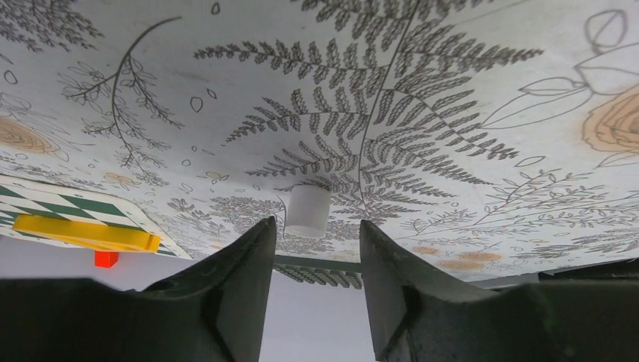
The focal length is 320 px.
Q1. Report the depth value at the spot at <276, 50>. (Unit: centimeters) Tell me briefly.
A1. The spot at <276, 50> sits 7.6 cm from the camera.

Q2. how far apart the spot at <529, 75> and the spot at <464, 71>
(Unit: centimeters) Use a full sentence.
A2. As the crow flies, the spot at <529, 75> to the spot at <464, 71> is 1.4 cm.

Q3. Tell me how far into the scene the spot at <464, 71> sits, measured from the camera. (Unit: centimeters) Tell me briefly.
A3. The scene depth at the spot at <464, 71> is 7.4 cm.

Q4. depth from camera for the spot at <112, 111>
(Unit: centimeters) Use a full sentence.
A4. The spot at <112, 111> lies at roughly 11.2 cm from the camera.

Q5. The spot at <396, 202> — depth (centimeters)? Use a full sentence.
A5. In camera coordinates, the spot at <396, 202> has a depth of 15.6 cm.

